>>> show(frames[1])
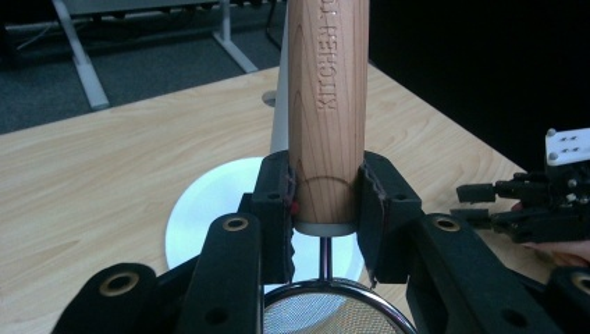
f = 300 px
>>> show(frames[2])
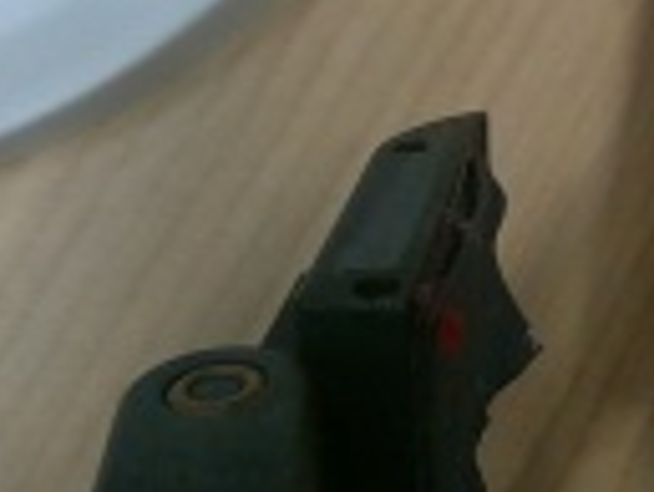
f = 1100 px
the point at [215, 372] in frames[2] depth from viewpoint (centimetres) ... 7.9
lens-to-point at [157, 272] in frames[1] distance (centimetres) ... 28.7
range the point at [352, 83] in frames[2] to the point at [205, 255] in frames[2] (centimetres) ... 3.2
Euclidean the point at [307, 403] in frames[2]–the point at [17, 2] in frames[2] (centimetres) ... 10.4
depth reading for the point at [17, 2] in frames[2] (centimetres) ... 16.0
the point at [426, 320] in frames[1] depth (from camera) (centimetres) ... 6.7
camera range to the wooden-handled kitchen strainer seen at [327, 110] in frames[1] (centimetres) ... 9.0
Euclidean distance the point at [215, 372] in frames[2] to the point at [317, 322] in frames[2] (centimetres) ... 0.7
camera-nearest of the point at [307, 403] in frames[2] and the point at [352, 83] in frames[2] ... point at [307, 403] in frames[2]
